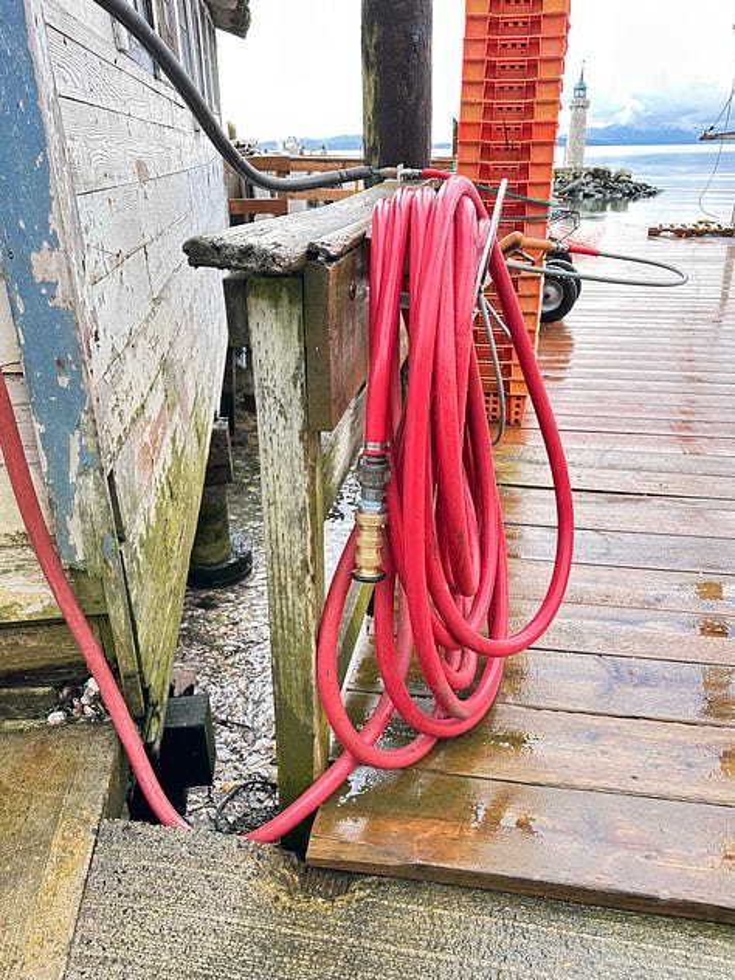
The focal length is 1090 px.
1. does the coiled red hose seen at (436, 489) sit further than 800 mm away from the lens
Yep
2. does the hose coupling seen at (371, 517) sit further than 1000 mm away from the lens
Yep
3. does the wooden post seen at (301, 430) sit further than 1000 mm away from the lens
Yep
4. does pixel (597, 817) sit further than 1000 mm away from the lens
Yep
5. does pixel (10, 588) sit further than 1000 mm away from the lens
Yep
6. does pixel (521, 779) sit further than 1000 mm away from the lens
Yep
